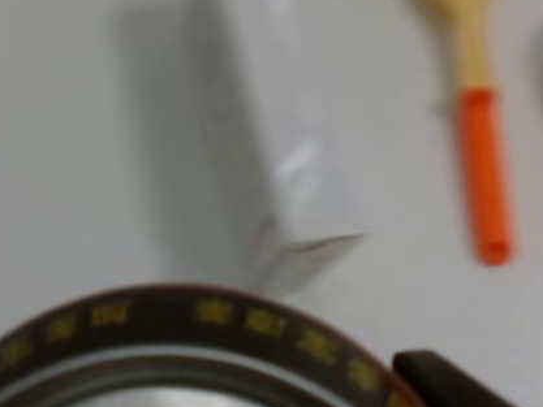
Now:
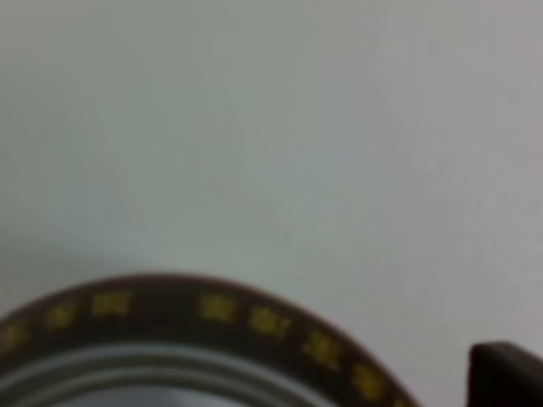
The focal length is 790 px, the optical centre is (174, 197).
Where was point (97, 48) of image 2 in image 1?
out of view
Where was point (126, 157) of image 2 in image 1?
out of view
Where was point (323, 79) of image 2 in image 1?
out of view
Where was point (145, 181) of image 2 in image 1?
out of view
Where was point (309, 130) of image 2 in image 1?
out of view
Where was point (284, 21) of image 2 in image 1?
out of view
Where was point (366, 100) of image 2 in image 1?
out of view
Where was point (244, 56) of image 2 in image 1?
out of view
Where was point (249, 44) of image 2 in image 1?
out of view
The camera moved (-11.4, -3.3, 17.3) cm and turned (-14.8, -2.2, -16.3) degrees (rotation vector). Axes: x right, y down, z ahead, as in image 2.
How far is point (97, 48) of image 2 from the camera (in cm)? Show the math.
In image 1: out of view, so can't triangulate
Depth by eye ~ 18.9 cm
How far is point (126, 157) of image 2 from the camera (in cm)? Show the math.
In image 1: out of view, so can't triangulate
Depth by eye ~ 18.5 cm
